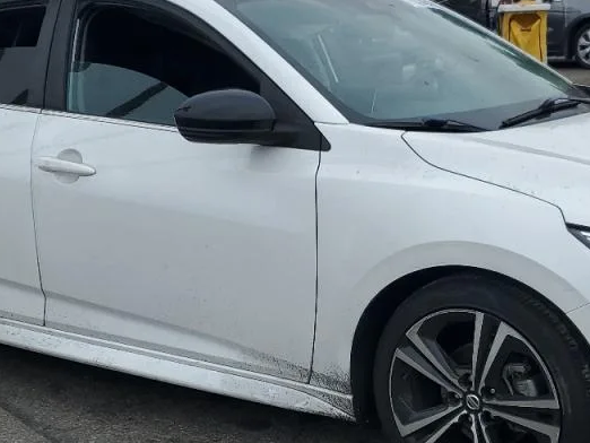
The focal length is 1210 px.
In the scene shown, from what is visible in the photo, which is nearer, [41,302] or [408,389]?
[408,389]

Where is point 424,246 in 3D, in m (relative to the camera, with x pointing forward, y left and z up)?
(3.52, -0.38, -0.07)

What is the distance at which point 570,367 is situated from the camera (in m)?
3.31

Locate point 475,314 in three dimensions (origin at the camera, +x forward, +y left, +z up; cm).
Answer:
(348, -52, -27)

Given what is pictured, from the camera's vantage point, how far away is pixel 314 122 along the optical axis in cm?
385

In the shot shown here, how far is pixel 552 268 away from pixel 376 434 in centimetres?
129

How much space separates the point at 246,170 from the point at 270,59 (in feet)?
1.26

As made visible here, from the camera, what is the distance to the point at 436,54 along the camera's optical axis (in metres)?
4.45

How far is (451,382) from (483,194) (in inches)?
22.7

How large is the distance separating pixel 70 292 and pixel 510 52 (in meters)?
1.97

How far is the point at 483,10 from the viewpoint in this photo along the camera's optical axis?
18.4 metres

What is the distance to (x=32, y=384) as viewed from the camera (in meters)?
5.06

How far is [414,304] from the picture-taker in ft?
11.8

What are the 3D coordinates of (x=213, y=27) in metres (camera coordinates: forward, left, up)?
(4.17, 0.27, 0.65)

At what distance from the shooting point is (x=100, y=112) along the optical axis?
4.39 metres

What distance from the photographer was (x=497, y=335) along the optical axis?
3.45 metres

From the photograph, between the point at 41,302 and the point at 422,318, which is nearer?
the point at 422,318

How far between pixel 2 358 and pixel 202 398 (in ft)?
3.73

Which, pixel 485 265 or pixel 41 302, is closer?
pixel 485 265

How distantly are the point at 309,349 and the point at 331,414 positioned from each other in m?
0.22

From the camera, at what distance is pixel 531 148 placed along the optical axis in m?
3.63
